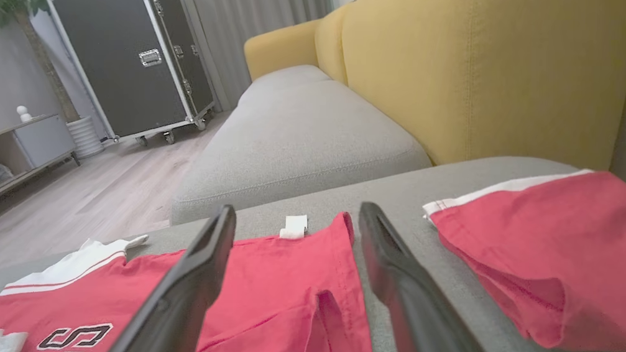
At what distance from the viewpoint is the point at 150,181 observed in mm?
1809

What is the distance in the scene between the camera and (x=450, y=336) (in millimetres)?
61

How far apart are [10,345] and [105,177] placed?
225.0cm

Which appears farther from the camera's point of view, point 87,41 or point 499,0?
point 87,41

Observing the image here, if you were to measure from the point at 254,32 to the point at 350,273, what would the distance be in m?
3.565

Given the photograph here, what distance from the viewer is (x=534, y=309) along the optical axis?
0.167 m

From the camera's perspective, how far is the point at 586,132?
547 millimetres

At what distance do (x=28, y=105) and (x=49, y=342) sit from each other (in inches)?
133.25

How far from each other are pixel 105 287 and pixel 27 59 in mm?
3619

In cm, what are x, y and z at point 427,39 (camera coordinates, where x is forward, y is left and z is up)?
(59.6, -21.4, 25.6)

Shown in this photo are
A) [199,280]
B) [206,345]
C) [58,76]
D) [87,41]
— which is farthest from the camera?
[58,76]

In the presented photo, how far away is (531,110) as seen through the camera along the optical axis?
52.2cm

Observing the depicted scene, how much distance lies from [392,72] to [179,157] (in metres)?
1.768

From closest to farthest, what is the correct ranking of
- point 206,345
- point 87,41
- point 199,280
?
1. point 199,280
2. point 206,345
3. point 87,41

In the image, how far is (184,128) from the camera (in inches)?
114.97

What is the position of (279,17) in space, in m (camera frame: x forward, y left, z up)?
(3.311, 0.362, 1.697)

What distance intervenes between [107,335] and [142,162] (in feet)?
7.661

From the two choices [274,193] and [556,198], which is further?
[274,193]

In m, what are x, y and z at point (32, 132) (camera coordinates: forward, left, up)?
(2.190, 2.167, 0.338)

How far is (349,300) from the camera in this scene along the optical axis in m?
0.225

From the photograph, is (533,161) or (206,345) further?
(533,161)

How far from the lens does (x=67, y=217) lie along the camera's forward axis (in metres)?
1.563

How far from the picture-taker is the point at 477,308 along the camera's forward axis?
212mm
